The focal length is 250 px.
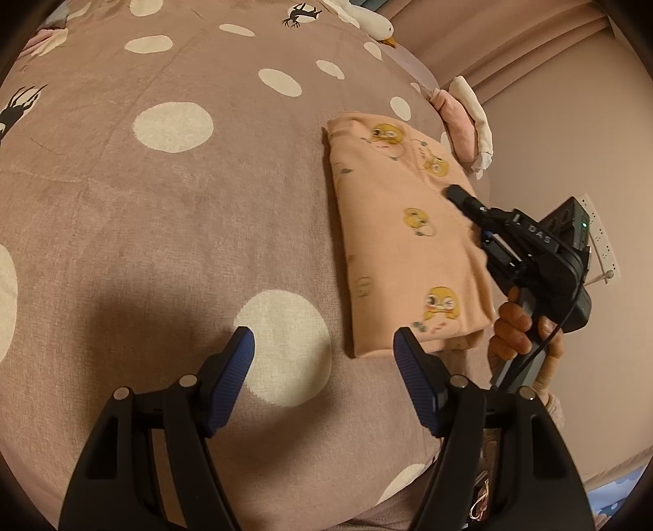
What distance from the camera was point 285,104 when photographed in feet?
0.80

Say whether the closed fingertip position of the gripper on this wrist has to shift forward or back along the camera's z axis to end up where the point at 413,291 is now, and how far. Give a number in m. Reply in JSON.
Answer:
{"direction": "forward", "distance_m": 0.037}

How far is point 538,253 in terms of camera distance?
14.6 centimetres

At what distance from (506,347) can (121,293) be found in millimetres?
268

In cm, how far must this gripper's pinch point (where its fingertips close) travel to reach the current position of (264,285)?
4.6

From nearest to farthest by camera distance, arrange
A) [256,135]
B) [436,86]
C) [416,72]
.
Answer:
[256,135] < [416,72] < [436,86]

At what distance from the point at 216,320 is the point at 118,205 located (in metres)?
0.09

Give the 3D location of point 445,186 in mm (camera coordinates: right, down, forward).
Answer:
(115, -77, 213)

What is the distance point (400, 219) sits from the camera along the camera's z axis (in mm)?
187

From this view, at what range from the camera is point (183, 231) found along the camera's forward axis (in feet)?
0.41

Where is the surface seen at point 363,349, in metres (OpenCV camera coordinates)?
(0.024, 0.054, 0.154)

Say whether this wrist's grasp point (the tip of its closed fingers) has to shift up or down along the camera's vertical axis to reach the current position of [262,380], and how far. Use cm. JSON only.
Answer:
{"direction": "down", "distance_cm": 2.7}

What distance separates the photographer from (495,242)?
198 millimetres

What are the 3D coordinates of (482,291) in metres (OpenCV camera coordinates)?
(0.135, 0.021, 0.186)

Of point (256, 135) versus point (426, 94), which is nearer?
point (256, 135)

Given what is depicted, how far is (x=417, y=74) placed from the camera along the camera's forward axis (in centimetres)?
76.6

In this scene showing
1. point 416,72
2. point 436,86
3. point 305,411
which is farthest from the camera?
point 436,86

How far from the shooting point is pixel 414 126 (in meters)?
0.51

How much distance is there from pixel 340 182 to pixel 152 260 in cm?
15.6

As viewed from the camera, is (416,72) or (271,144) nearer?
(271,144)

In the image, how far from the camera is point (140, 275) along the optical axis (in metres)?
0.10

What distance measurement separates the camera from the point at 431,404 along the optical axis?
0.07 meters

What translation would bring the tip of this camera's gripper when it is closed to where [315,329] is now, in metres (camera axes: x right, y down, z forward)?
(-0.007, 0.005, 0.026)

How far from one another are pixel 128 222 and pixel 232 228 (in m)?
0.07

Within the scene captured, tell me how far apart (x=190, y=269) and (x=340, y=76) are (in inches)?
18.35

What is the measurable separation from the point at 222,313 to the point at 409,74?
816 mm

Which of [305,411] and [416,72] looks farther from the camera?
[416,72]
